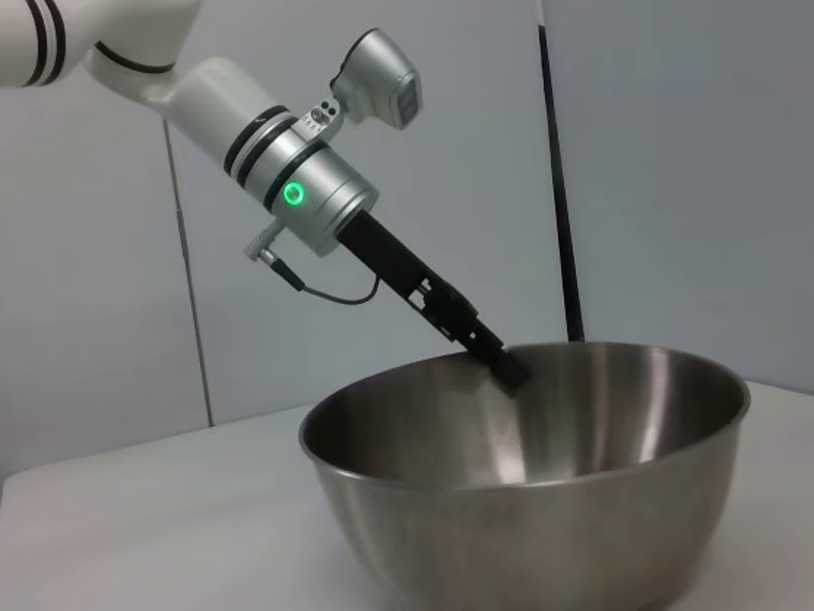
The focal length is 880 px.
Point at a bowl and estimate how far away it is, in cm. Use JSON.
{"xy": [573, 493], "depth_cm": 35.4}
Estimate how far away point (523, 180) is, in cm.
96.3
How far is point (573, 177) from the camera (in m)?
0.958
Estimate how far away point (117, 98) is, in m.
0.789
